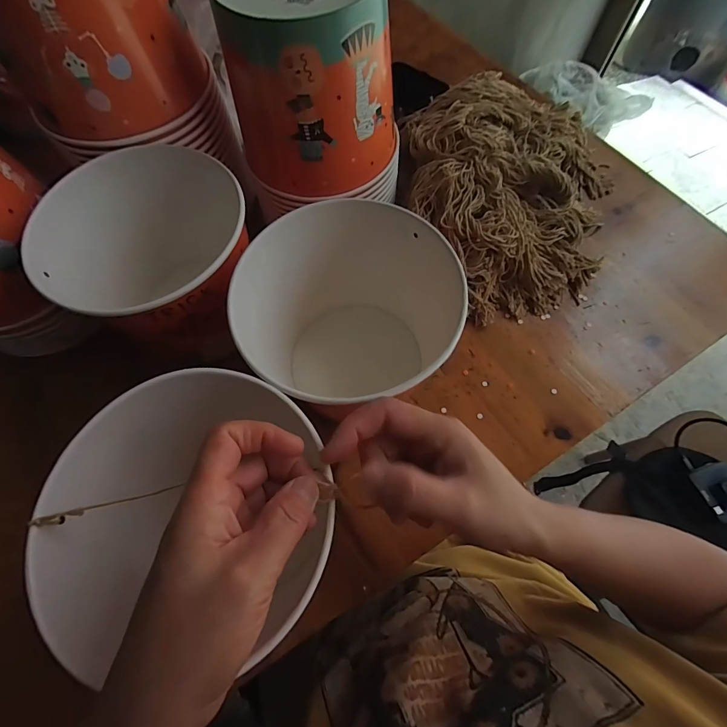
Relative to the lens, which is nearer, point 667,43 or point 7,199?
point 7,199

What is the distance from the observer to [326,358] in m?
0.392

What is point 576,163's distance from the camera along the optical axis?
0.451 meters

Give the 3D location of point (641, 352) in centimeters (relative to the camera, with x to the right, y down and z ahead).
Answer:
(28.4, -1.1, 36.9)

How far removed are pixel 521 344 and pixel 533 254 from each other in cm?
9.2

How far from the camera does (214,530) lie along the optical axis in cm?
15.4

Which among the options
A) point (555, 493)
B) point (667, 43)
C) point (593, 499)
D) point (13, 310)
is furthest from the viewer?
point (667, 43)

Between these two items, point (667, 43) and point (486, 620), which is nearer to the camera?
point (486, 620)

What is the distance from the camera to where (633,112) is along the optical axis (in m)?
0.899

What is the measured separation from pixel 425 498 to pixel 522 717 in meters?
0.143

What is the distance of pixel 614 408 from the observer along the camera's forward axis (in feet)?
1.148

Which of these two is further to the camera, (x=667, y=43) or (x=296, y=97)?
(x=667, y=43)

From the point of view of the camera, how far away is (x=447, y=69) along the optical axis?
561 mm

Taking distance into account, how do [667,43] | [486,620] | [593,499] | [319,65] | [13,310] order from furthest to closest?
1. [667,43]
2. [593,499]
3. [13,310]
4. [486,620]
5. [319,65]

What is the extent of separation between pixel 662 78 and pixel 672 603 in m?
2.524

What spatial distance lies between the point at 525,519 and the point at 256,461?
153mm

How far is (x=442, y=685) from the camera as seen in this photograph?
241mm

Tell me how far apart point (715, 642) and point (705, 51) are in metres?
2.677

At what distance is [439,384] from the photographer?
36.5 centimetres

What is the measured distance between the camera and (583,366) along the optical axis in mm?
368

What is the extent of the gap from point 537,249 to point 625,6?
1167mm

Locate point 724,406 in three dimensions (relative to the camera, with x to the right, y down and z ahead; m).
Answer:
(1.048, 0.126, 1.050)

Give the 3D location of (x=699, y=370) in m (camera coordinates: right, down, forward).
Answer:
(1.014, 0.021, 1.091)
